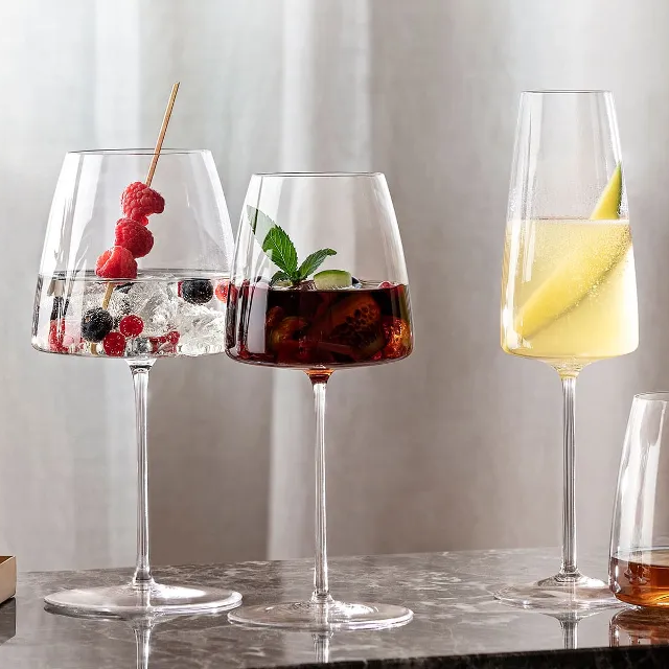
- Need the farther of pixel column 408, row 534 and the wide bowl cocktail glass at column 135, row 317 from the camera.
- Pixel column 408, row 534
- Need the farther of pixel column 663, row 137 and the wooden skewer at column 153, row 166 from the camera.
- Pixel column 663, row 137
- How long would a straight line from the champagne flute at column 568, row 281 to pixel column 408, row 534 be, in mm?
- 498mm
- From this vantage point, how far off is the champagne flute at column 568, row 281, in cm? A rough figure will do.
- 122cm
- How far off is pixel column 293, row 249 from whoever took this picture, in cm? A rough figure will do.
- 115cm
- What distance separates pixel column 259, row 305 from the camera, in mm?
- 1151mm
